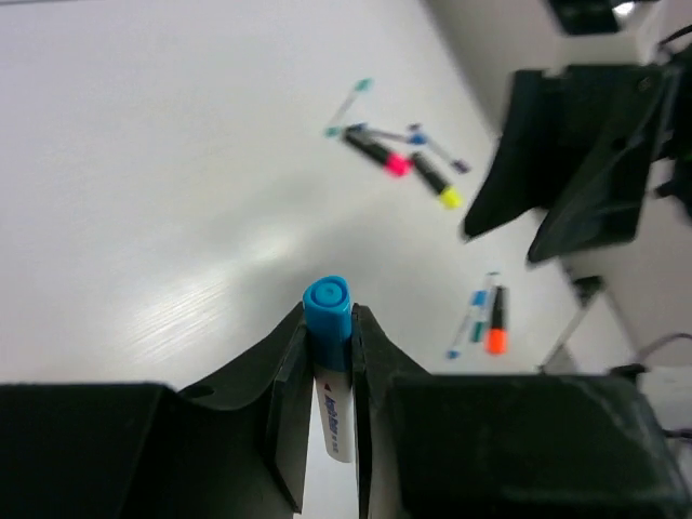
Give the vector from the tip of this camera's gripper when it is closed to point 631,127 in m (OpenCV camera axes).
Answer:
(0.159, -0.090, 0.077)

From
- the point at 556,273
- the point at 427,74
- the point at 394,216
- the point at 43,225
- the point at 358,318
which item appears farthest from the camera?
the point at 556,273

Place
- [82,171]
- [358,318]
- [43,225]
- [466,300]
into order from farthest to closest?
[466,300] → [82,171] → [43,225] → [358,318]

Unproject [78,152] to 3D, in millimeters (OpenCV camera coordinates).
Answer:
(-255, -101, 395)

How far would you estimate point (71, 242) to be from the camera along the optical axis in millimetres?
375

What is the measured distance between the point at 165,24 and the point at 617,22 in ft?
1.47

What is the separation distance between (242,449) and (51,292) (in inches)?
15.39

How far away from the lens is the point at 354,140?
573mm

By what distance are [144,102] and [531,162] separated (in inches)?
15.13

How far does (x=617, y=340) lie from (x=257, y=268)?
74.8 centimetres

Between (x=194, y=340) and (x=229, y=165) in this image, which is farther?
(x=229, y=165)

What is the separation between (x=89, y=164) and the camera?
397mm

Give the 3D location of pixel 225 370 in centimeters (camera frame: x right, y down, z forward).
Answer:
(-2.6, 2.3, 8.8)

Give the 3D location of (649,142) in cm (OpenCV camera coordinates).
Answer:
(16.6, -6.5, 23.3)

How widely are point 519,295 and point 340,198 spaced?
0.36 metres

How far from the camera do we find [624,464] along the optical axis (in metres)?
0.03

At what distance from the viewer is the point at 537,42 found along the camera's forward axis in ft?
2.43

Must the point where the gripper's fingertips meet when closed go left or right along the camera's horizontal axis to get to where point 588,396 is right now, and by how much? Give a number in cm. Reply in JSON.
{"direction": "right", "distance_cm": 2.6}

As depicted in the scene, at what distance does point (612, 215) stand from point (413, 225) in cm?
36.0

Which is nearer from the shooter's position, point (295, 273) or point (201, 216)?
point (201, 216)

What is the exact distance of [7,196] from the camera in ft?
1.17

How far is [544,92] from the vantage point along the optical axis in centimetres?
27.1

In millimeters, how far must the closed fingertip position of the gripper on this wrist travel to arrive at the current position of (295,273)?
345

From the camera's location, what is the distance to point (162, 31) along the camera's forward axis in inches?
18.47

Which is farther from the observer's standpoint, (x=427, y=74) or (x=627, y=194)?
(x=427, y=74)

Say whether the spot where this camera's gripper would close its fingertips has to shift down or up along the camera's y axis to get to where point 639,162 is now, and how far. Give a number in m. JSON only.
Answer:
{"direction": "up", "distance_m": 0.074}

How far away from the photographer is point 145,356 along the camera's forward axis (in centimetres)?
38.6
